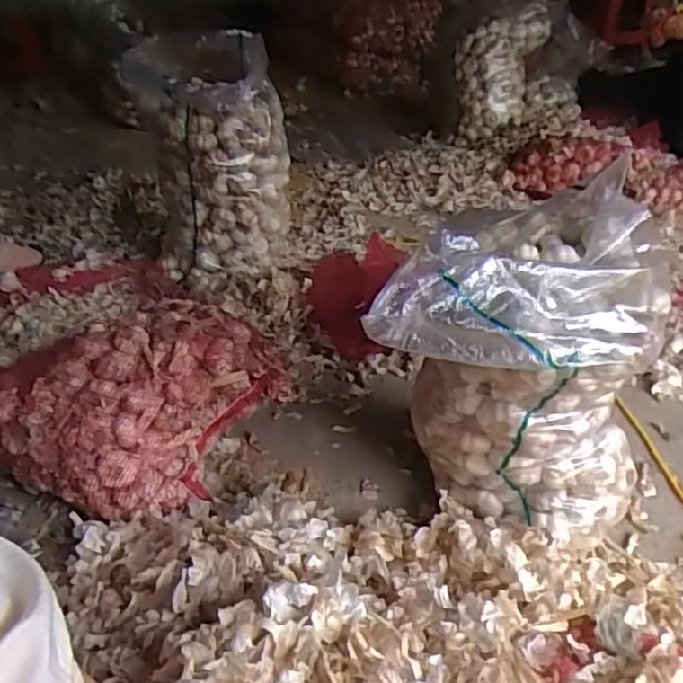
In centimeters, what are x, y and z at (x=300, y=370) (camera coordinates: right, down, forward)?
(-7.8, 5.6, 129.2)

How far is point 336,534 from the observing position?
3.127 feet

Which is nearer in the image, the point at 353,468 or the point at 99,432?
the point at 99,432

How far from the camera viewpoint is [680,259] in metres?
1.691

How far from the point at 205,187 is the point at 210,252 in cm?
15.2

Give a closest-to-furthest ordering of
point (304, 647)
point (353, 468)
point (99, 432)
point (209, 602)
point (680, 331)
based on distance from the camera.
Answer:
point (304, 647) → point (209, 602) → point (99, 432) → point (353, 468) → point (680, 331)

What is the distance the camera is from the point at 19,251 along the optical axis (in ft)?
4.675

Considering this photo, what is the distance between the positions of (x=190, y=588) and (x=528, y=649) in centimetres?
41.3

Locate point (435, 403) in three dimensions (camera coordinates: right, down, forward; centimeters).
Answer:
(12.8, 8.4, 92.3)

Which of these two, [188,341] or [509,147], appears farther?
[509,147]

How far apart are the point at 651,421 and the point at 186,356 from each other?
2.846ft

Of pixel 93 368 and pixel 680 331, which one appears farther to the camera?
pixel 680 331

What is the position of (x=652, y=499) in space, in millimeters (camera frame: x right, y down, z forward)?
(511, 259, 1109)

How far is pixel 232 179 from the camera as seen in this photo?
131.4cm

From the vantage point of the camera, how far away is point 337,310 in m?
1.379

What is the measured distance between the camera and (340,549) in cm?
94.2

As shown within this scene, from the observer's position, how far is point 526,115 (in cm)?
221.8

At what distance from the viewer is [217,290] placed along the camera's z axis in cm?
138.7

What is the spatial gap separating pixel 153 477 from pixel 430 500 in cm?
41.4

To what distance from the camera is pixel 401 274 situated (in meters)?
0.741

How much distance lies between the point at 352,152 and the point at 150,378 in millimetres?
1405

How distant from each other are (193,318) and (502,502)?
528mm

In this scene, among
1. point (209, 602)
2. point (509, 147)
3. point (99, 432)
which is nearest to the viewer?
point (209, 602)
